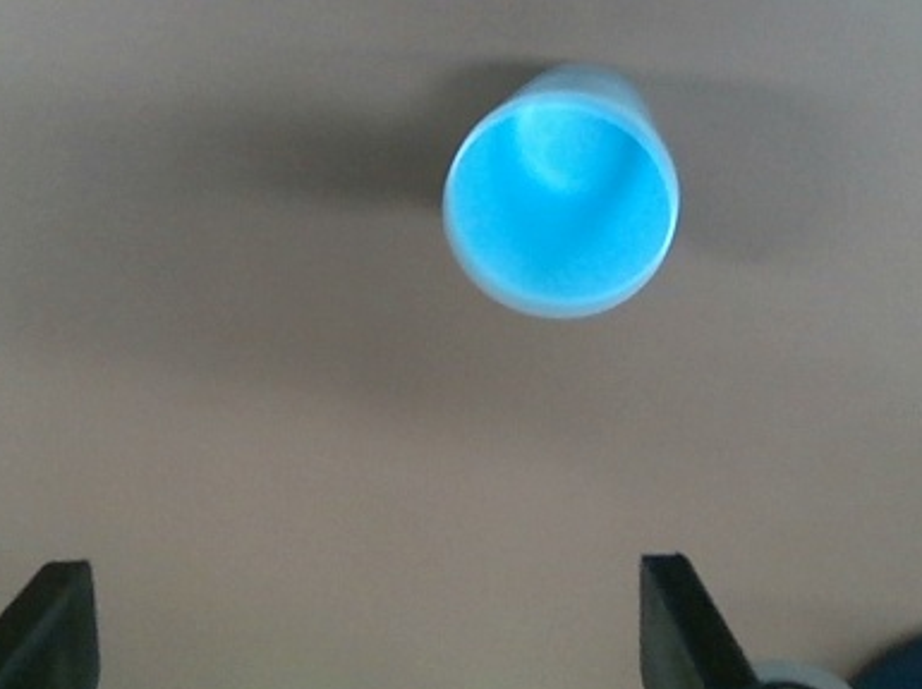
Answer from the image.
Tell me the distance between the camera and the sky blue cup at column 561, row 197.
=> 39.0 centimeters
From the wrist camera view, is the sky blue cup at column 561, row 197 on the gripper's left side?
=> No
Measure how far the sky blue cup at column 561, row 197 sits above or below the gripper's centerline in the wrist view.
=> 4.7 centimeters up
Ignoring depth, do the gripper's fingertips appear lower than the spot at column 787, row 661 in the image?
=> No
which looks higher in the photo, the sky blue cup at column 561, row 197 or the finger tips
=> The sky blue cup at column 561, row 197
